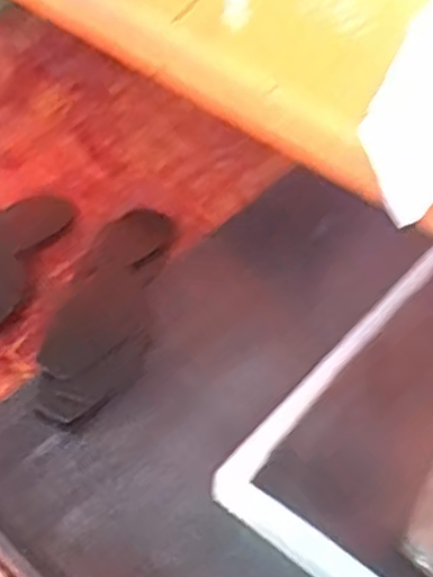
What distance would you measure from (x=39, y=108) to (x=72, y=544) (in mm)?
463

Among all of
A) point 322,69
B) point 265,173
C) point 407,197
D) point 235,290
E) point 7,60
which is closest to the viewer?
point 407,197

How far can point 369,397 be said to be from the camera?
1.731 ft

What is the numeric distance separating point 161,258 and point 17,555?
27.0cm

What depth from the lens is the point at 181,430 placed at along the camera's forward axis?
0.533 meters

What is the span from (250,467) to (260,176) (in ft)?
1.024

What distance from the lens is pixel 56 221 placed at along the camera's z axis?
660mm

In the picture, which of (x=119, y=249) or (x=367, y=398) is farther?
(x=119, y=249)

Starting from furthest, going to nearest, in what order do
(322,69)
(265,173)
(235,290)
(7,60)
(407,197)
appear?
(7,60) > (265,173) > (235,290) > (322,69) > (407,197)

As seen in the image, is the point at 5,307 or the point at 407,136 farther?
the point at 5,307

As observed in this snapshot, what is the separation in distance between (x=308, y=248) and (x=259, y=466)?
234 mm

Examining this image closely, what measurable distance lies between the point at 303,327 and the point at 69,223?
0.708ft

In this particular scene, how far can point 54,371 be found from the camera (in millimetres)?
556

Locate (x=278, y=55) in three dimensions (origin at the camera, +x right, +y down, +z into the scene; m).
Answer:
(0.044, -0.164, 0.592)

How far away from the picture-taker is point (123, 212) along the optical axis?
2.284 feet

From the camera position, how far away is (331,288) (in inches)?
24.66

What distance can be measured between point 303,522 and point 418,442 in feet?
0.331

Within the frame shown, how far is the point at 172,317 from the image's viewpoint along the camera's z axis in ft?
1.979

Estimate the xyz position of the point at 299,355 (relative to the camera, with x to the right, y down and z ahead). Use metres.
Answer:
(0.062, 0.051, 0.585)

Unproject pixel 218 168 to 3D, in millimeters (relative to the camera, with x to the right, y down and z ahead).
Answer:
(1, -106, 730)

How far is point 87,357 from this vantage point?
0.564 m

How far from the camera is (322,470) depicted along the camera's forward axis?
0.488m

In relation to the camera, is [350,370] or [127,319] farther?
[127,319]
